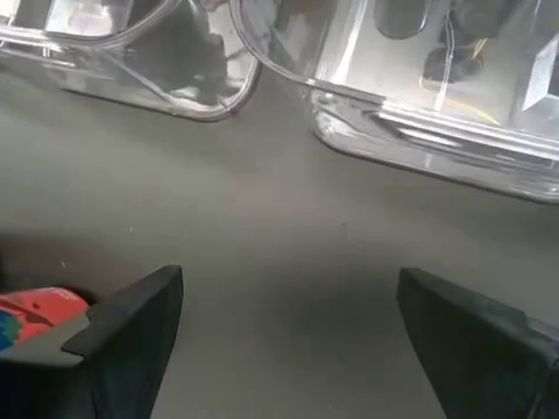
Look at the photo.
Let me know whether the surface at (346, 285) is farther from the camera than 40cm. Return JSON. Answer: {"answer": false}
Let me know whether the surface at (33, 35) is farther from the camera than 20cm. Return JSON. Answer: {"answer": false}
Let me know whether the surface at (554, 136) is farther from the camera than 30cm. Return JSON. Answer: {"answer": false}
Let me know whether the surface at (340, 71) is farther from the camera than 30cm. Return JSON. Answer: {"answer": false}
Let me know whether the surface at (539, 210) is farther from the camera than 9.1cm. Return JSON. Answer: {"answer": true}
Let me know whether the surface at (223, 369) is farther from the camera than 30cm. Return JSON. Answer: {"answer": false}
